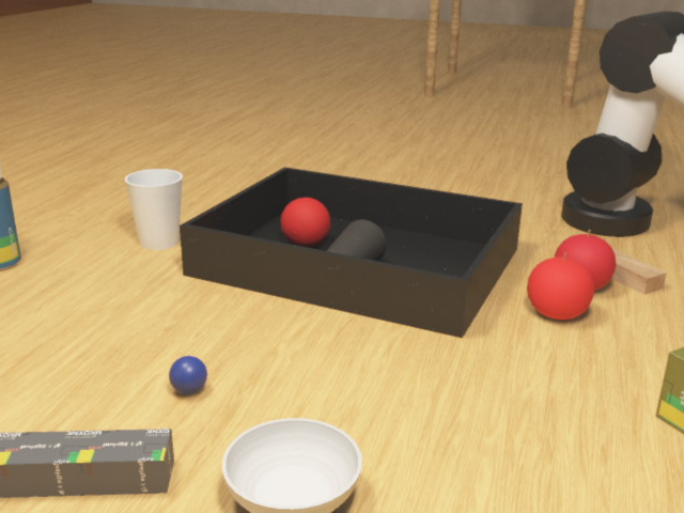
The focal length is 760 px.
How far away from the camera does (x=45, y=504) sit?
643 mm

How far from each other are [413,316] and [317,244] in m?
0.260

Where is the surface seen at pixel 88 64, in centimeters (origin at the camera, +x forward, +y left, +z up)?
(255.4, 84.9, 64.2)

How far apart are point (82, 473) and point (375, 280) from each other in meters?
0.417

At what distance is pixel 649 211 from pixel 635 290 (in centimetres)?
24.2

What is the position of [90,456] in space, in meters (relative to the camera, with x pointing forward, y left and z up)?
(0.645, 0.213, -0.169)

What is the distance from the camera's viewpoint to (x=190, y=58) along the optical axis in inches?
106.42

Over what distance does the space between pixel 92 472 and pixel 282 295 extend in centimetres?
40.1

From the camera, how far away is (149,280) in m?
1.044

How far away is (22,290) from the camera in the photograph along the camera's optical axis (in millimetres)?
1011

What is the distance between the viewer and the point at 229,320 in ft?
3.097

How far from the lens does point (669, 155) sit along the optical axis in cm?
165.2

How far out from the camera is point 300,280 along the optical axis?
0.978 meters

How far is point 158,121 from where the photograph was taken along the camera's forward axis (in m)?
1.860

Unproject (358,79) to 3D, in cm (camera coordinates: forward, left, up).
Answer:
(238.8, -5.2, 55.4)

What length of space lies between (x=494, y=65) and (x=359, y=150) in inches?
47.38

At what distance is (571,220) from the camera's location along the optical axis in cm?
124.5

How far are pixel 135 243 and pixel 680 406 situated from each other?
0.788 m
